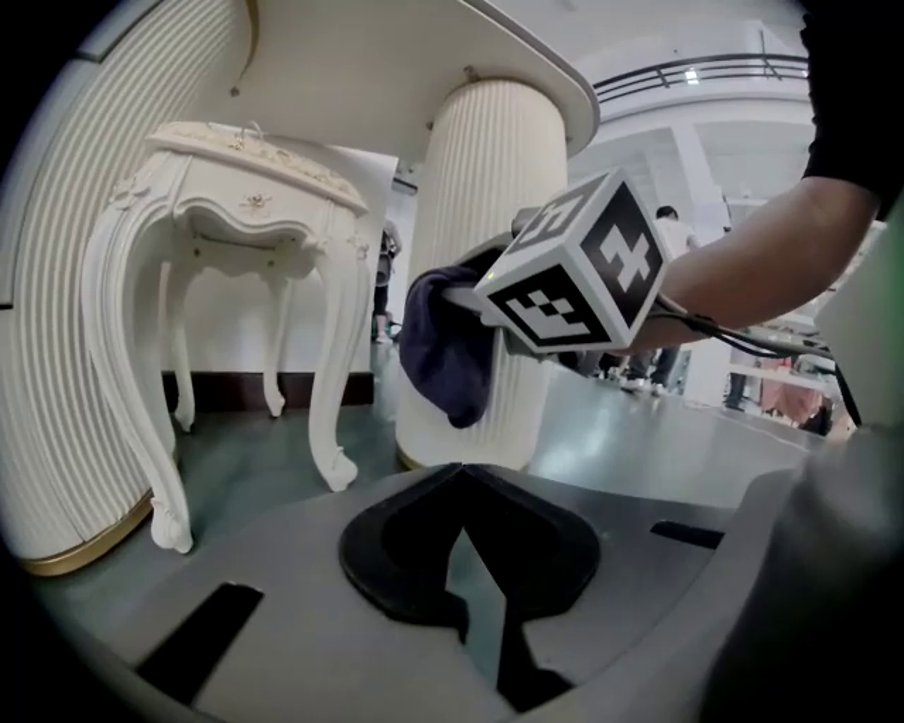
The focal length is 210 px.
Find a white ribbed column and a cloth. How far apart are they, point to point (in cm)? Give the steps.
White ribbed column: pixel (500, 170), depth ~ 22.8 cm
Cloth: pixel (447, 348), depth ~ 23.1 cm
Difference across the image ~ 25.2 cm
Depth difference = 23.1 - 22.8 = 0.3 cm
Straight-line distance = sqrt(difference across the image**2 + depth difference**2) = sqrt(25.2**2 + 0.3**2) = 25.2 cm
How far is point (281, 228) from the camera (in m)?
0.16
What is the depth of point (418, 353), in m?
0.22
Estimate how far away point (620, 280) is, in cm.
7.7
